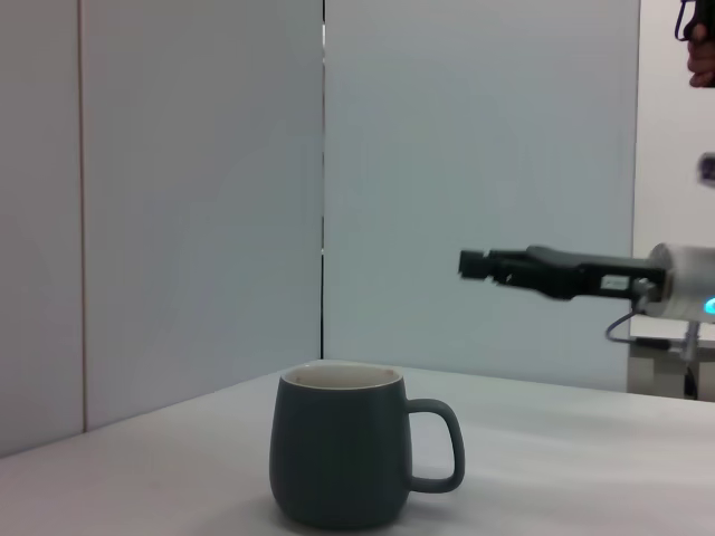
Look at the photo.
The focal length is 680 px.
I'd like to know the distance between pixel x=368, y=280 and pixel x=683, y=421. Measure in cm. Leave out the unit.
41.2

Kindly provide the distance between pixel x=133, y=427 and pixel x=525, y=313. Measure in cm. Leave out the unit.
45.8

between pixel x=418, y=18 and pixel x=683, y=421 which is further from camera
pixel x=418, y=18

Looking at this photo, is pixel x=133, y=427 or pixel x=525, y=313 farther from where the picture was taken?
pixel x=525, y=313

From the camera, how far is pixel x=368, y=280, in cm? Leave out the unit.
91.1

